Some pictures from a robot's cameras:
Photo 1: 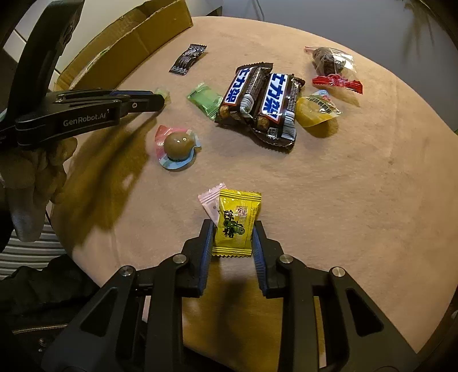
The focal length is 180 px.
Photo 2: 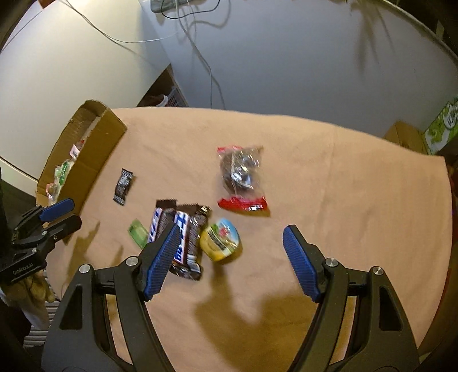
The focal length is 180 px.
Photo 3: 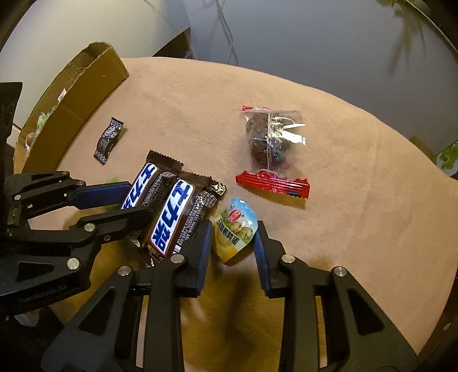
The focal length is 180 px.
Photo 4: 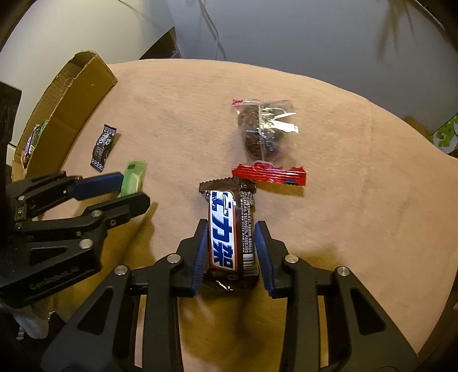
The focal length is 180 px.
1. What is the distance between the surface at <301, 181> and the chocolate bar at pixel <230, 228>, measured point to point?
roughly 5.5 cm
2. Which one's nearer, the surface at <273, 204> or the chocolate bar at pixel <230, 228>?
the chocolate bar at pixel <230, 228>
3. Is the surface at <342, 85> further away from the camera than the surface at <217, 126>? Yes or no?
Yes
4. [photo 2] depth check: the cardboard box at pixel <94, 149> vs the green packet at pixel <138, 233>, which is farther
Farther: the cardboard box
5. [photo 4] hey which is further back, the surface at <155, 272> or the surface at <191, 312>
The surface at <191, 312> lies farther out.
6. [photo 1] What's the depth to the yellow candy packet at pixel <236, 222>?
11.2 cm from the camera.
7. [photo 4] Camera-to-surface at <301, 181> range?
It's 11.1 cm away.
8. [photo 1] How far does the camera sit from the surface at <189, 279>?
6.8 cm or so.
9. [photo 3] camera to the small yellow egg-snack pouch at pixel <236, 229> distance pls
About 10.9 cm from the camera.
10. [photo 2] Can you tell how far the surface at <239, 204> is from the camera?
Maybe 17.3 cm.
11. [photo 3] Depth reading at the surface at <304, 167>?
Close to 13.4 cm.
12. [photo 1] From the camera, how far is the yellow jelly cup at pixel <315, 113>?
12.6 cm, roughly.
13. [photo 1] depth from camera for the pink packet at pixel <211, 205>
Maybe 13.1 cm.
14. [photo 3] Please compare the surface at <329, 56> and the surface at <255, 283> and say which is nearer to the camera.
The nearer one is the surface at <255, 283>.
